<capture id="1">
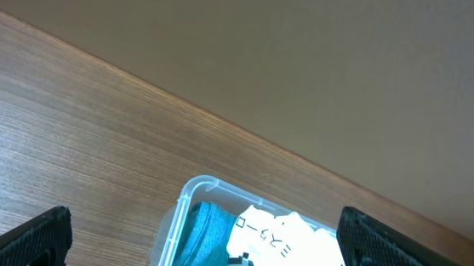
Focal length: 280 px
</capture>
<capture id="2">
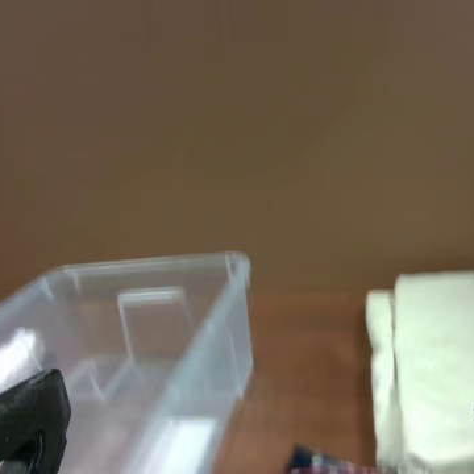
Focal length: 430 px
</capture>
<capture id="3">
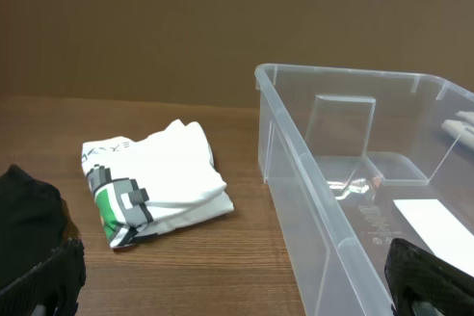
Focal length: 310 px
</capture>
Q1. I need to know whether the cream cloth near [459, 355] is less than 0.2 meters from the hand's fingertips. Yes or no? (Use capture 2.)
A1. no

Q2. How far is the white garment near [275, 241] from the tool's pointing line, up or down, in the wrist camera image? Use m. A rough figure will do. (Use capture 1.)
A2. down 0.17 meters

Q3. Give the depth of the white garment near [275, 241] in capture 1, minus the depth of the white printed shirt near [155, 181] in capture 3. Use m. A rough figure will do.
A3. -0.05 meters

